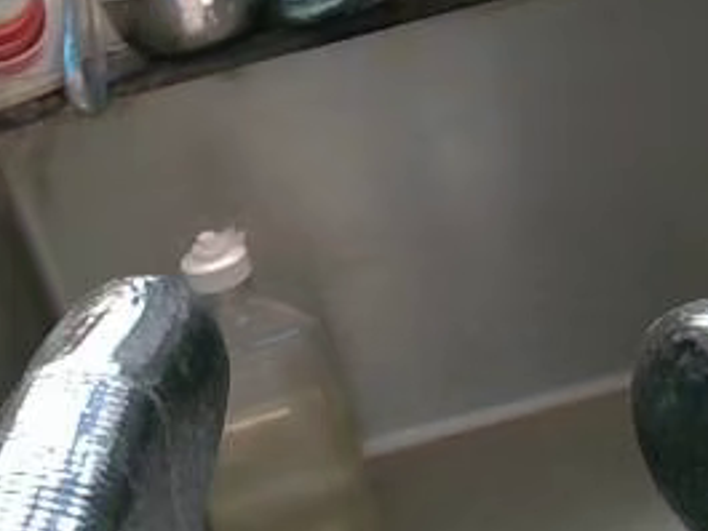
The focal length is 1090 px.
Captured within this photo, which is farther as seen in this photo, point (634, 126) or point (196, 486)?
point (634, 126)

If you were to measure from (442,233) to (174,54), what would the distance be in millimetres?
161

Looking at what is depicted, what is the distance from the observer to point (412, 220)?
21.46 inches

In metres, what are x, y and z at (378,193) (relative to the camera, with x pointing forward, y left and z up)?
(0.538, -0.013, 0.036)

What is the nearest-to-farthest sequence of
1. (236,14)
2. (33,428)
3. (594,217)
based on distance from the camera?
(33,428), (236,14), (594,217)

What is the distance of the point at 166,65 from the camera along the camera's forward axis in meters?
0.500

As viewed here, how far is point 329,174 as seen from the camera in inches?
20.93

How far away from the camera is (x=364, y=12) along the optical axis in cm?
49.8

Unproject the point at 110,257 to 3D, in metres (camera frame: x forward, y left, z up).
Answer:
(0.534, 0.121, 0.003)

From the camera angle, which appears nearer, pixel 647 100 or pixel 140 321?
pixel 140 321

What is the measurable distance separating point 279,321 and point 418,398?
128mm

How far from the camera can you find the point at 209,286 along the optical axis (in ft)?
1.506

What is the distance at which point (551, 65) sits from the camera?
52.2 centimetres

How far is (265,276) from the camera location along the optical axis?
1.797 feet

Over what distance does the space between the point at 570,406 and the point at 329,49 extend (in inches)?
9.45

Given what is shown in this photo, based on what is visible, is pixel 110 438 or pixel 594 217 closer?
pixel 110 438

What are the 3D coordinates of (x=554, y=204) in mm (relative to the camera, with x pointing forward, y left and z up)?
(549, -104, 31)

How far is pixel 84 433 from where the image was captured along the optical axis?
6.8 centimetres

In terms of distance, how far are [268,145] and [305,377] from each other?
0.377ft

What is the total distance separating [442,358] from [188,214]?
0.157 meters

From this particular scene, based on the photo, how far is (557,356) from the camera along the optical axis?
1.912ft

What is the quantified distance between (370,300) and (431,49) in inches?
5.26

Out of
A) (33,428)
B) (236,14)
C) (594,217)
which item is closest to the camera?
(33,428)
